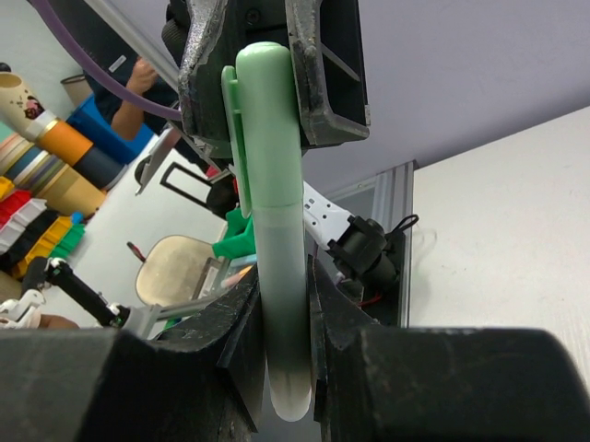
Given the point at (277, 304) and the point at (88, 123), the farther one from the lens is the point at (88, 123).
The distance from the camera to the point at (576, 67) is 58 cm.
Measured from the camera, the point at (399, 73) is 65 cm away.
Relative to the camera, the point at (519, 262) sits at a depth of 50 cm.
